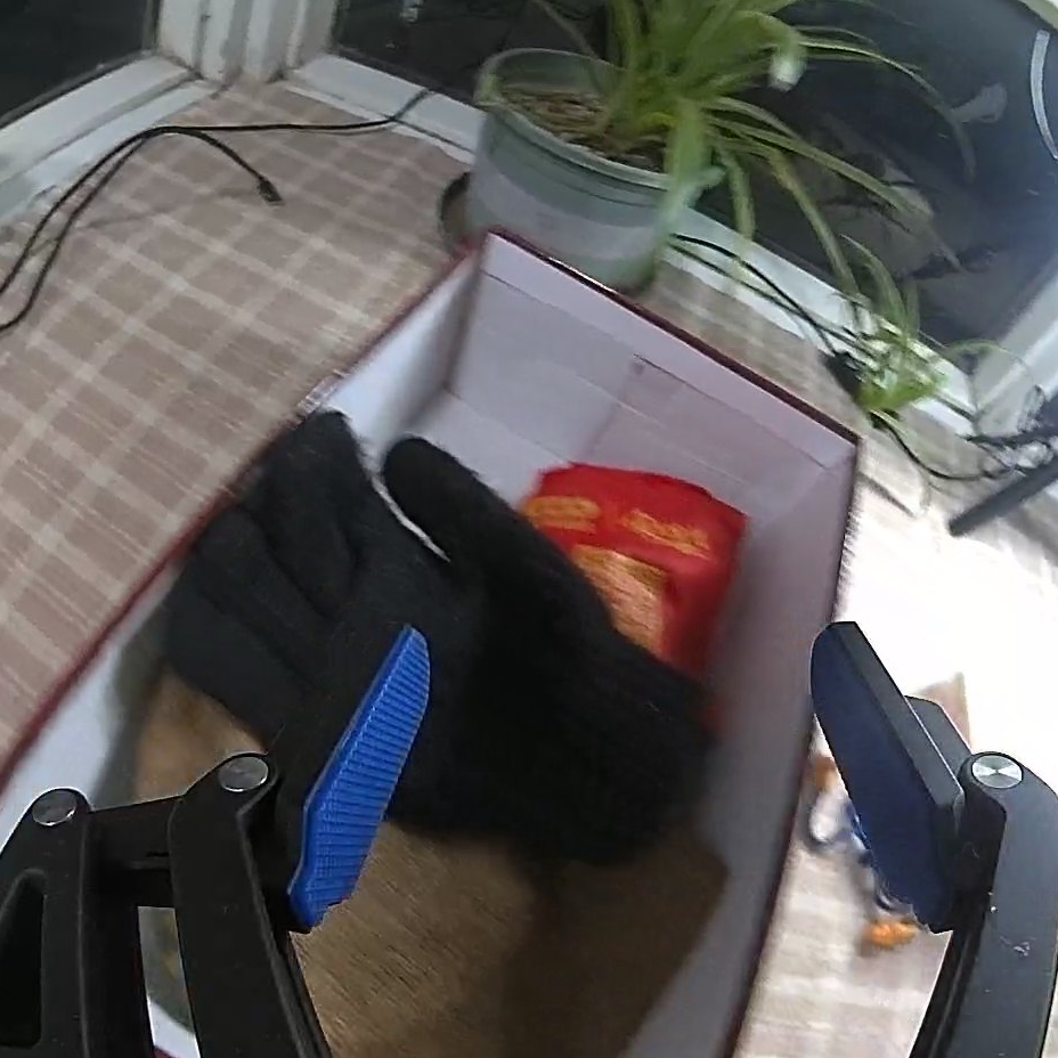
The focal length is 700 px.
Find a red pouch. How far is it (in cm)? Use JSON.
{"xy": [646, 547], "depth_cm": 27.2}
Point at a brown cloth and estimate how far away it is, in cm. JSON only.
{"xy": [498, 946], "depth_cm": 17.4}
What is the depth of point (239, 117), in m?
0.424
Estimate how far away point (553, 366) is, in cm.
31.6
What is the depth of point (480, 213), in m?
0.388
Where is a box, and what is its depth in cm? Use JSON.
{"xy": [818, 559], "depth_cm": 25.8}
